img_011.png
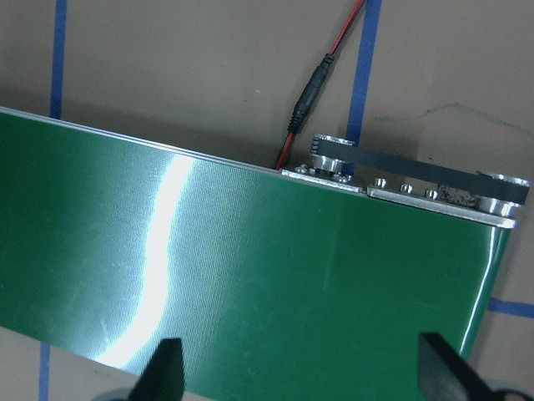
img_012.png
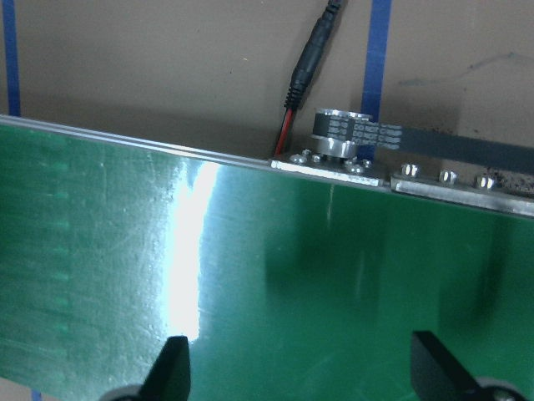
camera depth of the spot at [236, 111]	233 mm.
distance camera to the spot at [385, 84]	210 mm.
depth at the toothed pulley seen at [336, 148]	182 mm.
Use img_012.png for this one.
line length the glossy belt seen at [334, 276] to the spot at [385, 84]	111 mm.
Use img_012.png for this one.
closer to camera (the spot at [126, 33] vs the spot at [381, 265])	The spot at [381, 265].
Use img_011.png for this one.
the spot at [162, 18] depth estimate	294 mm.
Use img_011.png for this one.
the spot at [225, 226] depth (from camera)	234 mm.
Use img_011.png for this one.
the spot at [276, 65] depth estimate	283 mm.
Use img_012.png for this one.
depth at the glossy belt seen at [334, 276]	166 mm.
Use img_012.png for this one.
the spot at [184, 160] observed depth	172 mm.
